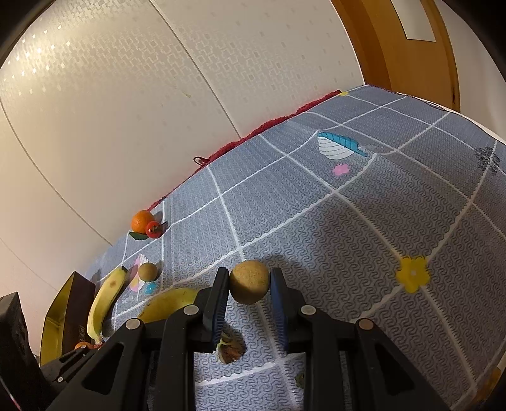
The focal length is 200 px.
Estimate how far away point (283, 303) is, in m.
0.084
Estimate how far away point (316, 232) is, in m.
0.156
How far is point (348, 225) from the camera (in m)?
0.144
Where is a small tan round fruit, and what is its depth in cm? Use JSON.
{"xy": [248, 276], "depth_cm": 11.3}
